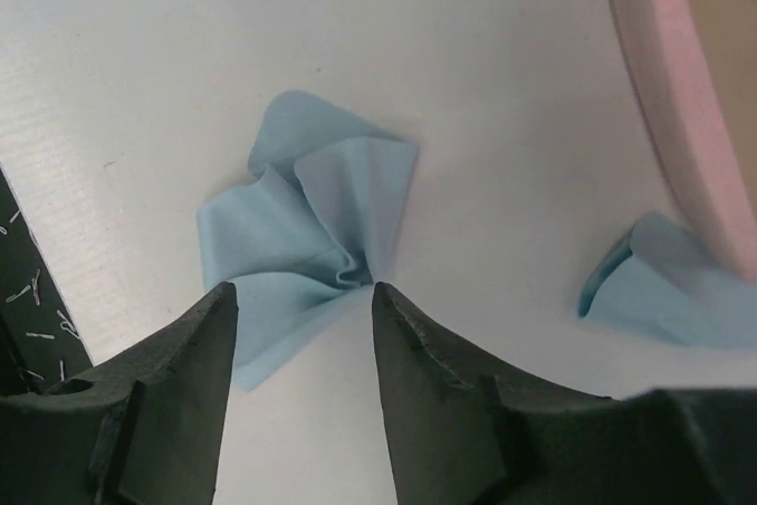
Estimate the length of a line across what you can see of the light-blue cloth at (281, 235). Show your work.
Real size ≈ 7.1 cm
Endpoints: (220, 194), (359, 287)
Apparent size = √((359 − 220)² + (287 − 194)²) = 167 px
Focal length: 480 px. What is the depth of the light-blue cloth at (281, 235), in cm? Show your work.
Distance from the camera = focal length × real size ÷ apparent size = 480 × 7.1 ÷ 167 = 20.4 cm
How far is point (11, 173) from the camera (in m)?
0.191
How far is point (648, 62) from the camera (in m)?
0.183
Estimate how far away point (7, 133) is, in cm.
18.9
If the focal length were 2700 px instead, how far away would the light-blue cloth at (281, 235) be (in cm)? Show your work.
Distance from the camera = focal length × real size ÷ apparent size = 2700 × 7.1 ÷ 167 = 114.8 cm
